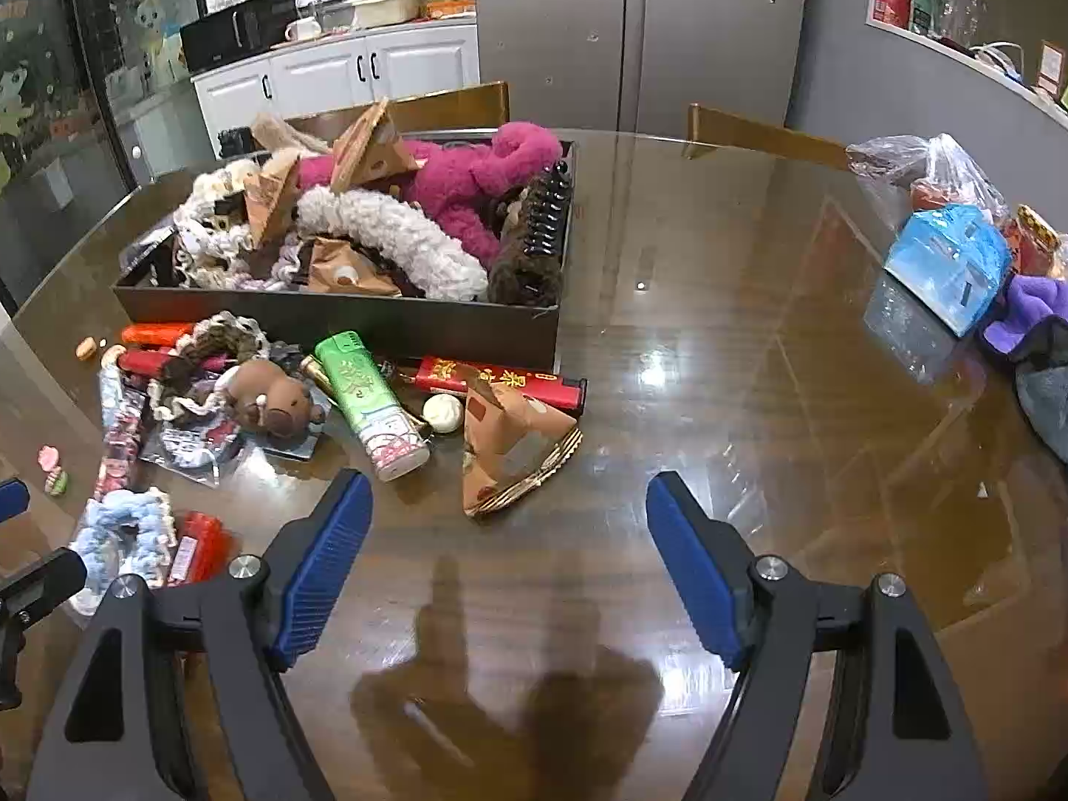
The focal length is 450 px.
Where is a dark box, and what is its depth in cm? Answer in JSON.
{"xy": [367, 313], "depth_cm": 20.8}
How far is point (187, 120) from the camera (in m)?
1.612
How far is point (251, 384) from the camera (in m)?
0.183
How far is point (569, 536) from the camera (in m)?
0.167
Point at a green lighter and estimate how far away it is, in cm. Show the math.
Pixel: (367, 401)
Edges: (345, 418), (393, 391)
Apparent span = √((393 − 345)² + (418 − 391)²) = 55 px
Physical span ≈ 2.4 cm
Depth = focal length × physical span / apparent span = 450 × 2.4 / 55 = 19.6 cm
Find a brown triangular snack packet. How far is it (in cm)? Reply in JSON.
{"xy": [507, 445], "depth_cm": 15.5}
